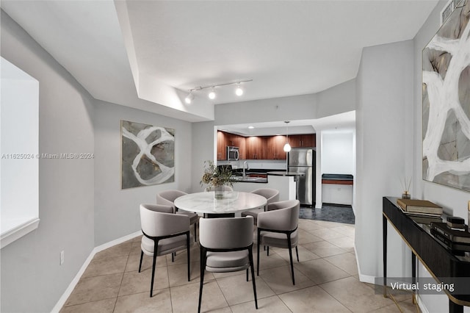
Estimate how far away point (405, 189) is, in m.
2.332
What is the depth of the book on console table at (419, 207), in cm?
161.0
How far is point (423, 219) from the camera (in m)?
1.544
